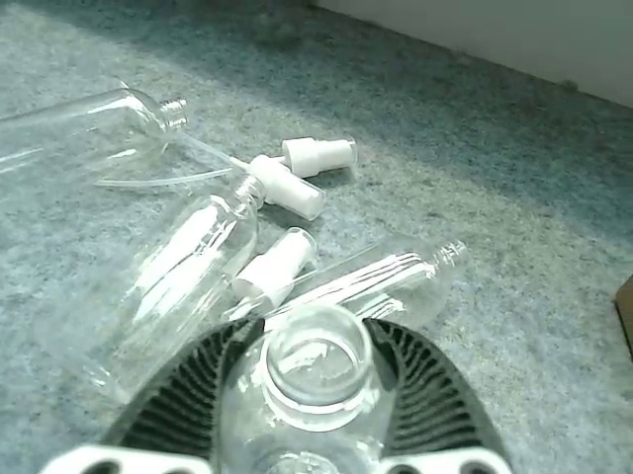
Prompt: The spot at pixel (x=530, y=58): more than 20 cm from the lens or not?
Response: yes

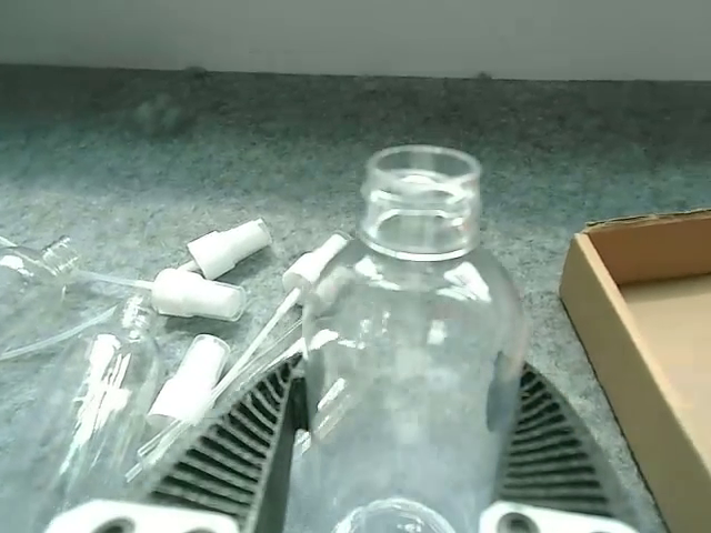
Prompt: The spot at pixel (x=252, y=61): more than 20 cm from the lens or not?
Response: yes

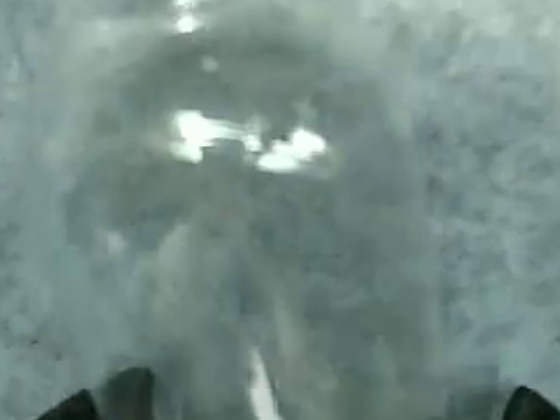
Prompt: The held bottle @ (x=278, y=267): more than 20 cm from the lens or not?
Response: no

